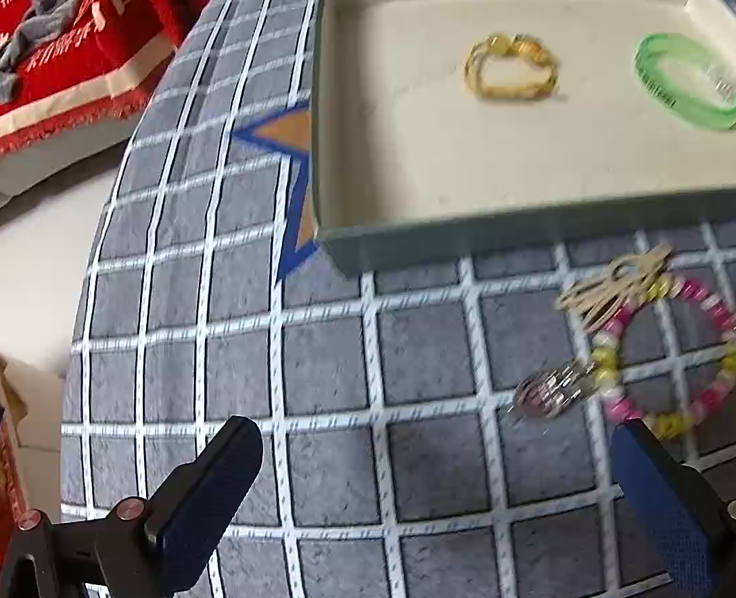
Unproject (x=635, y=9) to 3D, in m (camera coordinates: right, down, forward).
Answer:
(0.133, -0.156, 0.147)

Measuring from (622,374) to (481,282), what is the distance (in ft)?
0.169

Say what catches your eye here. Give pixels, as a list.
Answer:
- cream tray [565, 216]
- green bangle [689, 82]
- pink-and-yellow bead bracelet [665, 358]
- yellow bracelet [510, 67]

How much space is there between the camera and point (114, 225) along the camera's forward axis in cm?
16.2

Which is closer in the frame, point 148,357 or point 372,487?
point 372,487

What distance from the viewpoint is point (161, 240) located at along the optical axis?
0.503 feet

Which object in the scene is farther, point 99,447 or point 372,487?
point 99,447

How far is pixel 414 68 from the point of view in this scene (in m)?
0.151

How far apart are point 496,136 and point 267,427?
0.122m

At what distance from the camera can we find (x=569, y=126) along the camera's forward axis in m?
0.130

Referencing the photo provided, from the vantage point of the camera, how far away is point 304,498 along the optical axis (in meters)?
0.112

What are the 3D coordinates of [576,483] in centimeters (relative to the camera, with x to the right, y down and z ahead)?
(5.6, 5.2, 9.8)

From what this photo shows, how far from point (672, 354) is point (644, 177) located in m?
0.063

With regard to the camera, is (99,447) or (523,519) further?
(99,447)

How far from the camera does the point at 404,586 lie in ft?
0.323

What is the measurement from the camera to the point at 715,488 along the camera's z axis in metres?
0.085

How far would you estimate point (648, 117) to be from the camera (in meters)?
0.125

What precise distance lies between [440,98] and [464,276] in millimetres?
72
